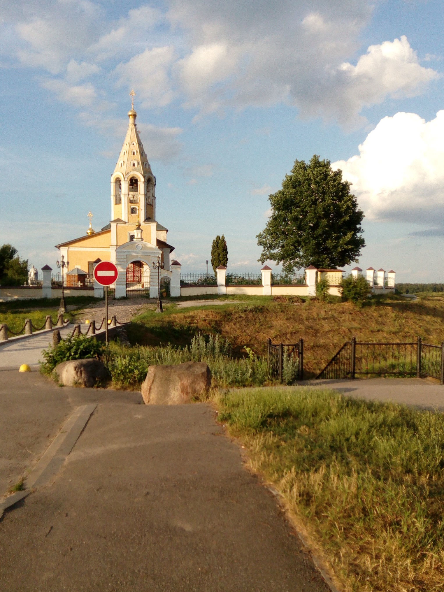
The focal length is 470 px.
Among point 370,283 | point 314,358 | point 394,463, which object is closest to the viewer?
point 394,463

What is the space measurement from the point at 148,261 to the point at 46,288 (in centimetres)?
792

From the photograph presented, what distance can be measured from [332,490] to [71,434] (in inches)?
135

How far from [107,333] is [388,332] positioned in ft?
67.4

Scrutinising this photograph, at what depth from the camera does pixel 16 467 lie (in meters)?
4.86

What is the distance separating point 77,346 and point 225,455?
6.54 metres

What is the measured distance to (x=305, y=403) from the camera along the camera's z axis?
22.6 ft

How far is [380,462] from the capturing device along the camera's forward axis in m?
4.59

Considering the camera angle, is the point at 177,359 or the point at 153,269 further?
the point at 153,269

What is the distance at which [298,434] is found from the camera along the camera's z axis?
559 cm

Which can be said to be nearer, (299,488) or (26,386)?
(299,488)

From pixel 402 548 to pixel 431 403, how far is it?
6.07 meters

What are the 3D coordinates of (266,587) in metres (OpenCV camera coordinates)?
(0.28, 1.79, 2.86)

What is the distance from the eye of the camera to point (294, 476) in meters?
4.19

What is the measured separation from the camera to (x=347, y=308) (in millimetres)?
33141

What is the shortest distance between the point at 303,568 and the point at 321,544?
0.28m

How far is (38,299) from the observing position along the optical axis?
3451 cm

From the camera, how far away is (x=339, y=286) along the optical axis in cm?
3587

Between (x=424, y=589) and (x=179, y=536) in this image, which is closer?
(x=424, y=589)

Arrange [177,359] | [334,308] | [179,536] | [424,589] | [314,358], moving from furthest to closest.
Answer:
1. [334,308]
2. [314,358]
3. [177,359]
4. [179,536]
5. [424,589]

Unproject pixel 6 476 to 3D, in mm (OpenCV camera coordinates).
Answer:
(-2169, 1822, 4631)

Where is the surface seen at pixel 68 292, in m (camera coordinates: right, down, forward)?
(-11.88, -0.24, 36.22)

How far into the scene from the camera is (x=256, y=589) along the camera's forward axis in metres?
2.83
